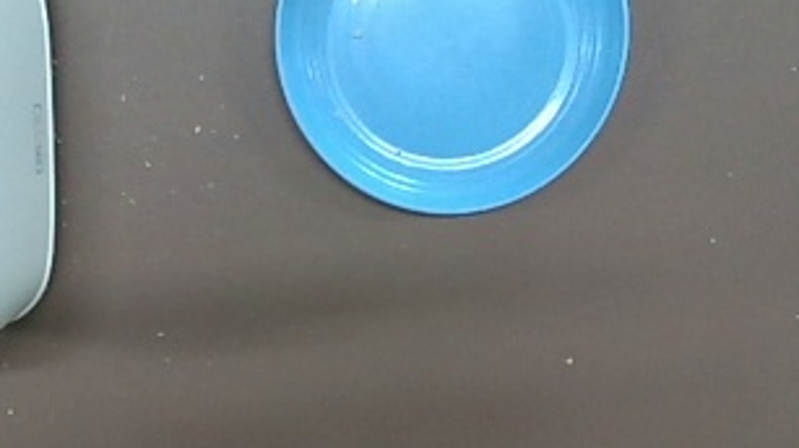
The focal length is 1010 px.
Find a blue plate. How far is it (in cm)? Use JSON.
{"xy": [451, 14], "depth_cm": 57.8}
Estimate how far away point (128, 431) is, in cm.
64.1
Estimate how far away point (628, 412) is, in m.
0.645
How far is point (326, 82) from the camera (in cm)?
58.2
